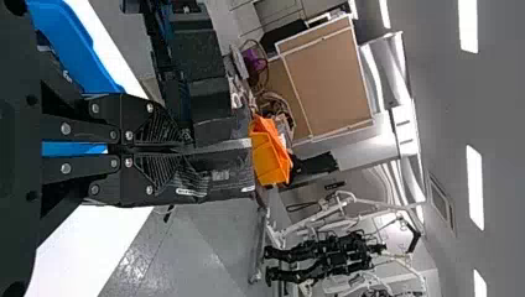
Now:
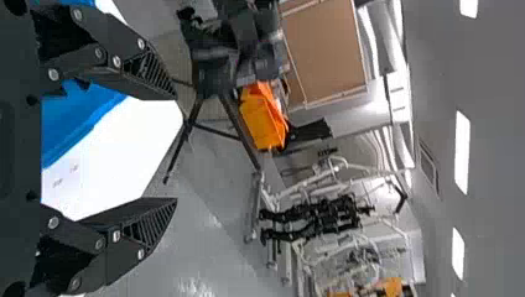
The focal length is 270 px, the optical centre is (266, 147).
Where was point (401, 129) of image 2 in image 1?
[410, 162]
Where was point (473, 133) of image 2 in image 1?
[486, 167]
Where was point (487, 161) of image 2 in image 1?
[503, 197]
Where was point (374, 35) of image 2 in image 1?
[377, 70]
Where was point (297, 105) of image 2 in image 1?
[303, 139]
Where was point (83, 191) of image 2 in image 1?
[62, 243]
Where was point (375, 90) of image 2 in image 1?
[381, 124]
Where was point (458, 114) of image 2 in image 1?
[468, 149]
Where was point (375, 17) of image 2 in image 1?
[378, 54]
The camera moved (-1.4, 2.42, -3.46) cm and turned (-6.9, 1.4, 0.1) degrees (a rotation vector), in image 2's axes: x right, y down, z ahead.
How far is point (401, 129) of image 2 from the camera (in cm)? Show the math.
In image 1: (410, 162)
Lens distortion: small
With the camera's turn undone = (410, 162) rotated by (6.9, -1.4, -0.1) degrees = (402, 129)
Disparity in x = 402 − 401 = 1 px, too small to triangulate
Depth ≈ 504.5 cm
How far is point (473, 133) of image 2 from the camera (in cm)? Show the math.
In image 1: (486, 167)
Lens distortion: small
With the camera's turn undone = (486, 167) rotated by (6.9, -1.4, -0.1) degrees = (475, 134)
Disparity in x = 475 − 473 = 2 px, too small to triangulate
Depth ≈ 313.3 cm
